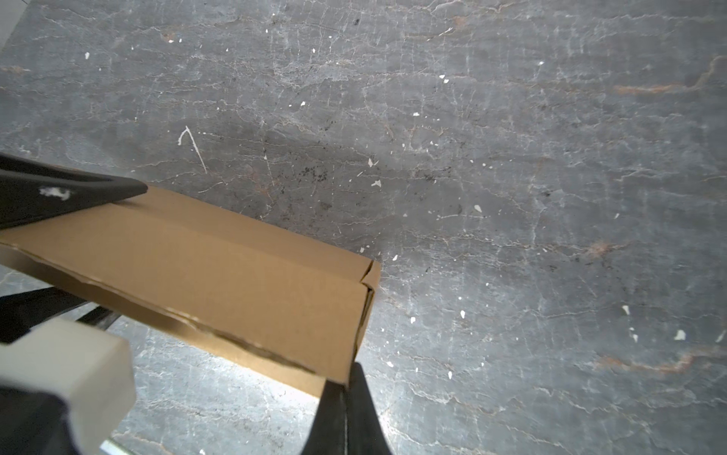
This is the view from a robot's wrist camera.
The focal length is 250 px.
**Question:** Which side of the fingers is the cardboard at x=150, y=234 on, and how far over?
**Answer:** left: 0.093 metres

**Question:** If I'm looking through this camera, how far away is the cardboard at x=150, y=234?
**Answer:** 0.122 metres

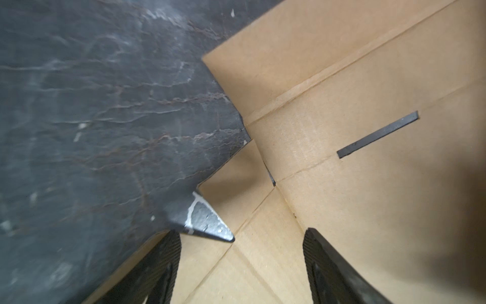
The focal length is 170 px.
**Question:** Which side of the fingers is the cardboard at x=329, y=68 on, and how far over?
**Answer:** right: 0.056 metres

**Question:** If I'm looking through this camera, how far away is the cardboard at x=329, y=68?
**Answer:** 0.106 metres

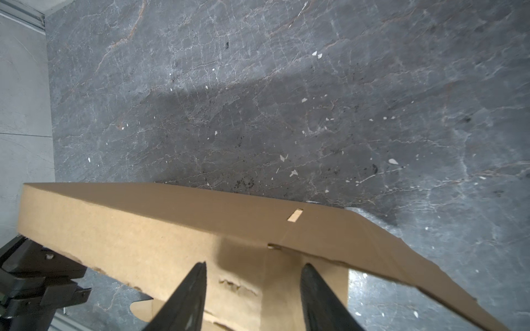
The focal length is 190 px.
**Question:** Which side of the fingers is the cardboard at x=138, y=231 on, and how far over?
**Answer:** left: 0.075 metres

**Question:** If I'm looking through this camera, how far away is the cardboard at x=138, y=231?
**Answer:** 0.124 metres

